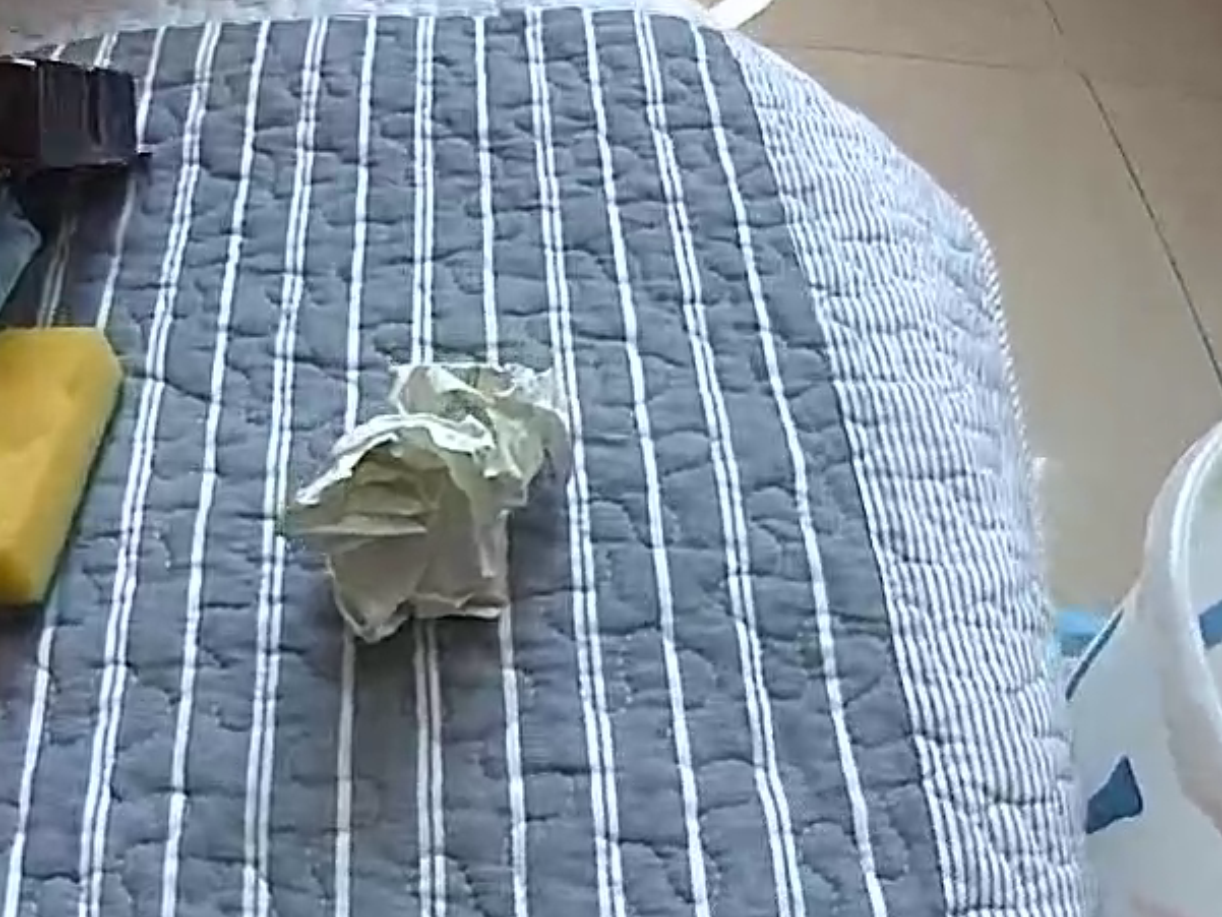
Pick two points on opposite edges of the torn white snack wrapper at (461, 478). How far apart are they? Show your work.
Actual size ~ 8.2 cm
Edge pixels: (343, 615), (549, 377)
Size in pixels = sqrt((549 - 343)**2 + (615 - 377)**2) = 315 px
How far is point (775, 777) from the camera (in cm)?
31.3
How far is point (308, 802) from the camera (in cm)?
30.4
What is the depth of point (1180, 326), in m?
0.776
